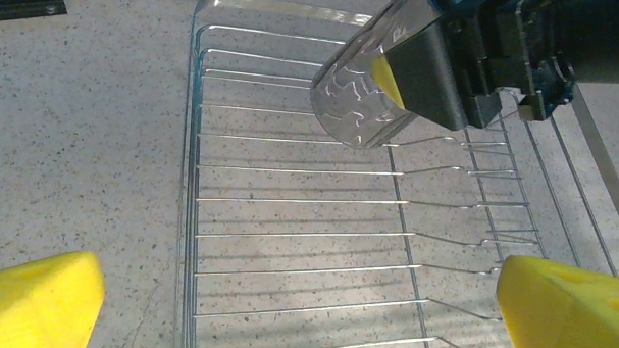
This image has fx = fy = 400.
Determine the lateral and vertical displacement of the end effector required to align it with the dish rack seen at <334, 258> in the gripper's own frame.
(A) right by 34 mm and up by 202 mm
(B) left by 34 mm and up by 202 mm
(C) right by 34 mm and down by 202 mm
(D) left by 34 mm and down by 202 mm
C
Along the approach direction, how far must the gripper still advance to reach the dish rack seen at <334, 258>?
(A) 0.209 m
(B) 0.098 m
A
